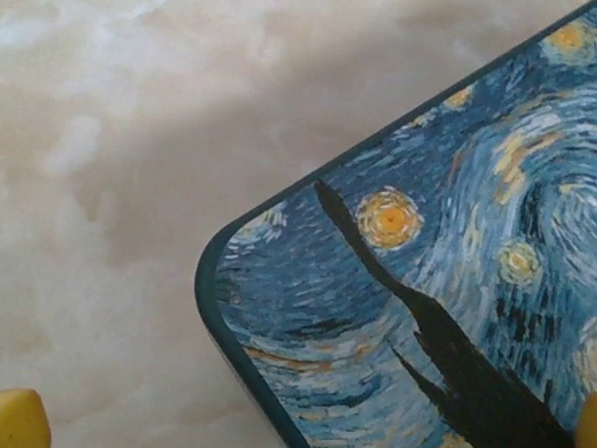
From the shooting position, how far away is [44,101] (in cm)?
19.3

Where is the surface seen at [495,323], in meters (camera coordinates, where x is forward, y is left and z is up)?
(0.100, -0.038, -0.019)

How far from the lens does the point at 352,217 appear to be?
105 millimetres

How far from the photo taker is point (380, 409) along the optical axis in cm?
9.3

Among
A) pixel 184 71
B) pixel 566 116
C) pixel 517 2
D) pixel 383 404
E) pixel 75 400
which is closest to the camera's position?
pixel 383 404

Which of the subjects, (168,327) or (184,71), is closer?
(168,327)

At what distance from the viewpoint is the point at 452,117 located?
0.115m

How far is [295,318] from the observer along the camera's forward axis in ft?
0.320

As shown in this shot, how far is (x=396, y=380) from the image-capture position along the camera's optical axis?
9.4 centimetres

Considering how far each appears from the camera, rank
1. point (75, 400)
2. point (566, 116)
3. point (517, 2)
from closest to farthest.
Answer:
point (566, 116) → point (75, 400) → point (517, 2)

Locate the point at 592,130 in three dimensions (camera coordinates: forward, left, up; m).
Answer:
(0.117, -0.066, 0.021)

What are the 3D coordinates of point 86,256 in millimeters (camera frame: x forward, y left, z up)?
(174, 69, -11)

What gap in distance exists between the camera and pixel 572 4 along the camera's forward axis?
0.235 m

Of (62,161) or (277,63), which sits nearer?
(62,161)

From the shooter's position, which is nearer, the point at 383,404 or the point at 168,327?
the point at 383,404

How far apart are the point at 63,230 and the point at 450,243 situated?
0.130m

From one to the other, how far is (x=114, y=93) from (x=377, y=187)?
0.129 meters

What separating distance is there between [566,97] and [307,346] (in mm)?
82

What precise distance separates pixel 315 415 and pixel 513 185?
0.062m

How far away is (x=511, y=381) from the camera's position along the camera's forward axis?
0.096 metres

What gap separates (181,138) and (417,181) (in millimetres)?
109

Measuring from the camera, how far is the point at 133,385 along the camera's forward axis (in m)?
0.160

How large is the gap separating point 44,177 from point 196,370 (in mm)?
85
